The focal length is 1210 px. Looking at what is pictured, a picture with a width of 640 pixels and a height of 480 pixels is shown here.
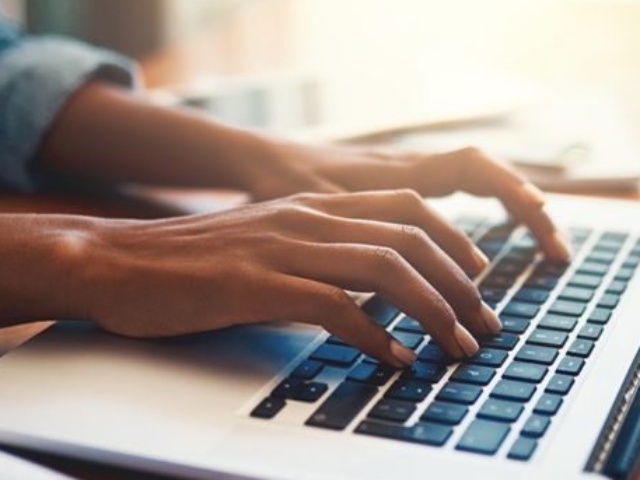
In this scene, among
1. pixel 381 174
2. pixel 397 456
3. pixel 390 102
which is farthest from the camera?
pixel 390 102

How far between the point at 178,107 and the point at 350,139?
0.16 meters

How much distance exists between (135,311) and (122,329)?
0.01m

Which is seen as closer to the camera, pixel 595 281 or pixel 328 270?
pixel 328 270

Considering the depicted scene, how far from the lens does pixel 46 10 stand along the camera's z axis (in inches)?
111

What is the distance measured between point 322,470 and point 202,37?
1.10 metres

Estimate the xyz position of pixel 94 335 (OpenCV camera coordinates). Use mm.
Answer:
(-115, 49, 630)

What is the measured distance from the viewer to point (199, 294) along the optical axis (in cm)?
61

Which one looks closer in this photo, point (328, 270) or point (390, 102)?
point (328, 270)

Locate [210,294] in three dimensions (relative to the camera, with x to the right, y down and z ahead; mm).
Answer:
(-54, 27, 607)

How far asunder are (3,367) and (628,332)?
318 millimetres

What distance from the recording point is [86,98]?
98cm

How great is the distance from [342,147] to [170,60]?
21.3 inches

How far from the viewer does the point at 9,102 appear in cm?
97

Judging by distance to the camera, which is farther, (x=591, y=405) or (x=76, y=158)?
(x=76, y=158)

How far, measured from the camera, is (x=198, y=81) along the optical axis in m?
1.28

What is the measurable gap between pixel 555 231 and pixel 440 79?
0.51 meters

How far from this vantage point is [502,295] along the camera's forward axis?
2.29 feet

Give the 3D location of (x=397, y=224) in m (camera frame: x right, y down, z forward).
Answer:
(0.04, -0.01, 0.66)

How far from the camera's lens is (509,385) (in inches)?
22.2

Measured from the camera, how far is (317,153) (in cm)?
92

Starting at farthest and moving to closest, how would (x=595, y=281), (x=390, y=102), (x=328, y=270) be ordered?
(x=390, y=102)
(x=595, y=281)
(x=328, y=270)

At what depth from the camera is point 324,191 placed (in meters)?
0.88
